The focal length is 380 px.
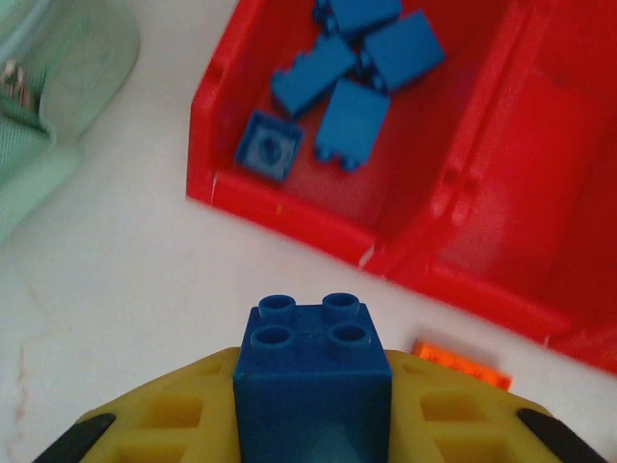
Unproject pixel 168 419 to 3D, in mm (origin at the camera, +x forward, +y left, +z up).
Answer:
(67, 25, -34)

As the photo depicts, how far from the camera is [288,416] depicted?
72 mm

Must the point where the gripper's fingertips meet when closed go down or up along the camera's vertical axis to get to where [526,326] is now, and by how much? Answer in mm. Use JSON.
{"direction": "down", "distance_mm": 20}

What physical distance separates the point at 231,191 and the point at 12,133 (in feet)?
0.324

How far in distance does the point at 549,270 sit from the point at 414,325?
0.321 feet

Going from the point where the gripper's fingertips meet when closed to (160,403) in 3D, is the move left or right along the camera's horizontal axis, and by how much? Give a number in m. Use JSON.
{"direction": "left", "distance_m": 0.028}

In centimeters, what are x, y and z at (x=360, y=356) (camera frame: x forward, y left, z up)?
(7.5, -1.0, -2.5)

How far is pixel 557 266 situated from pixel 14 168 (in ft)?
1.027

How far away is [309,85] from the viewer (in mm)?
208

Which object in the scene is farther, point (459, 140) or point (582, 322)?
point (582, 322)

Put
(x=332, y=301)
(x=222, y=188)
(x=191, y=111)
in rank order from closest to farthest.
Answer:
1. (x=332, y=301)
2. (x=191, y=111)
3. (x=222, y=188)

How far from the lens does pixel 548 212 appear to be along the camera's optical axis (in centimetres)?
25.1

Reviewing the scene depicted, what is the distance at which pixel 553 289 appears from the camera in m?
0.240

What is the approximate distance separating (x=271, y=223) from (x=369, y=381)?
0.474ft

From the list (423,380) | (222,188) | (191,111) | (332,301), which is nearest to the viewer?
(423,380)

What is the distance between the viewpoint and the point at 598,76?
233mm

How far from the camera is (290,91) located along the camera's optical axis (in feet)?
0.682

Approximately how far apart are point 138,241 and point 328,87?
0.148m

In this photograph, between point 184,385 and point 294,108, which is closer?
point 184,385

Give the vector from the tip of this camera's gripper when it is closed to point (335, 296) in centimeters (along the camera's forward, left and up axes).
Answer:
(0.2, -0.5, 1.8)

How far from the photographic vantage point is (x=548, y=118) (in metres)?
0.250

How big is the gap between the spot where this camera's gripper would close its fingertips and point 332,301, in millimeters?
18

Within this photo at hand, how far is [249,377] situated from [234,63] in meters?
0.139

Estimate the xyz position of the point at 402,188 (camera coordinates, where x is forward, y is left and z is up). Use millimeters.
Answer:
(217, -53, 24)

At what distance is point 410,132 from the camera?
0.799ft

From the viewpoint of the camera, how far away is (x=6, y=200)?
189 mm
